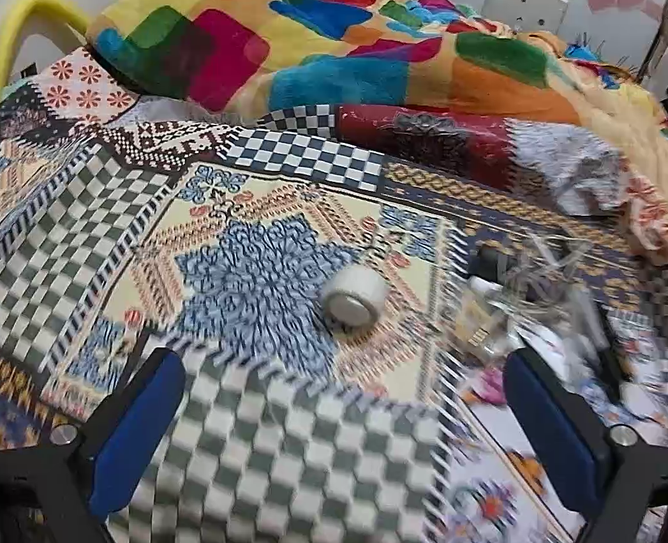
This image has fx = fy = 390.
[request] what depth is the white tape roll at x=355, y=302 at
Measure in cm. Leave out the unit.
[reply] 23.2
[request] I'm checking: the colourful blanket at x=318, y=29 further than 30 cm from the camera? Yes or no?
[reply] Yes.
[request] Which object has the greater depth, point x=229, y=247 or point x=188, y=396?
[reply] point x=229, y=247
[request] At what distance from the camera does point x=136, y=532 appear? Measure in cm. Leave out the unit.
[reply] 16.4
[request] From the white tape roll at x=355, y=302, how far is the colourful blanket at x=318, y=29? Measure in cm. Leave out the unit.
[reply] 48.1
